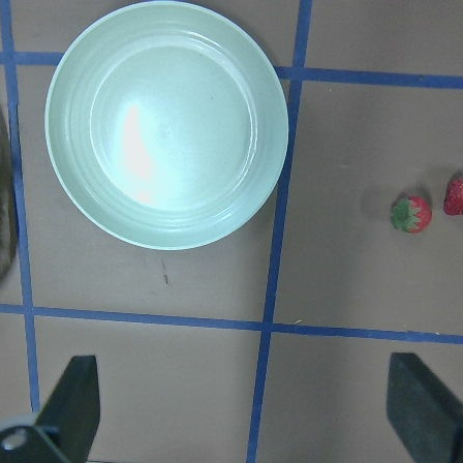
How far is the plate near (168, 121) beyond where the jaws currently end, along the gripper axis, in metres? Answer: 0.267 metres forward.
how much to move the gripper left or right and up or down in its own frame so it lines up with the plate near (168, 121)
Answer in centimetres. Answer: You'd move 5.0 centimetres left and 9.0 centimetres up.
